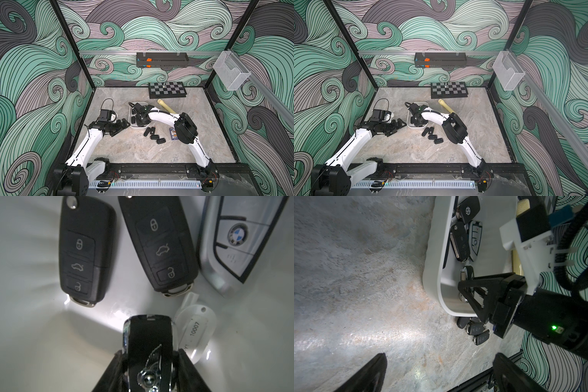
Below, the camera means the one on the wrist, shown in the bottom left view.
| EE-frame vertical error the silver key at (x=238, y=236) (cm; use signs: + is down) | -8.4 |
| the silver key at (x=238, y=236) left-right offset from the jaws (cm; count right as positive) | 5.9 |
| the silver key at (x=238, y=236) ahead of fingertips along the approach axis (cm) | 3.3 |
